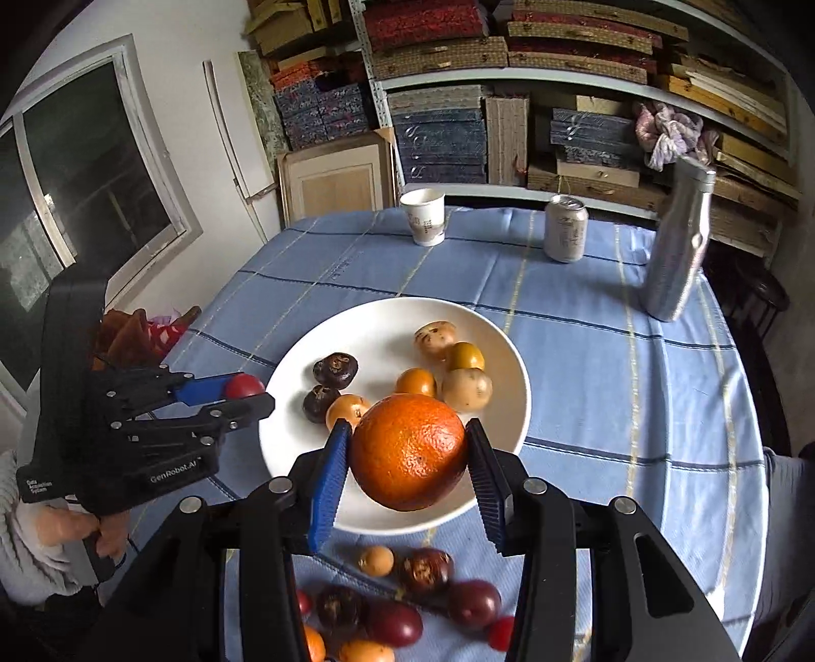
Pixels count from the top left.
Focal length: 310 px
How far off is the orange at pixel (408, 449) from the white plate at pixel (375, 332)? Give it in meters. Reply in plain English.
The real-world distance between the white plate at pixel (375, 332) and the orange at pixel (408, 449) is approximately 0.270 m.
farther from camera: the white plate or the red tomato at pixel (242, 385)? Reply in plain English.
Between the white plate and the red tomato at pixel (242, 385), the one lying at greater depth is the white plate.
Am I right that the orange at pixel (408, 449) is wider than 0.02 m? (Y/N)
Y
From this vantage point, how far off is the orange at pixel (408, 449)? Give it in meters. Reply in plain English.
The scene depth at the orange at pixel (408, 449) is 0.102 m.
